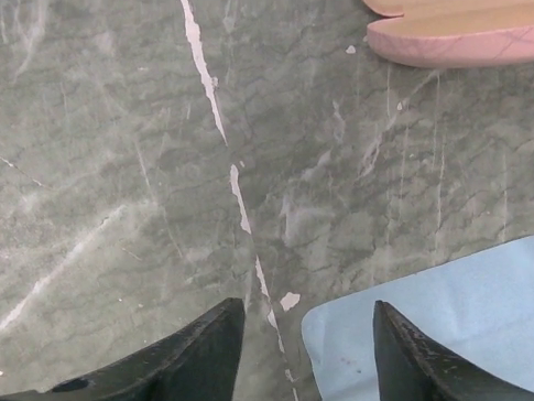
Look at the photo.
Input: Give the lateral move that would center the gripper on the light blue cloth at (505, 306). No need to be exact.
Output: 8 centimetres to the right
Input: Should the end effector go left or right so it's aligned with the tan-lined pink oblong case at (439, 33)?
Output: Right
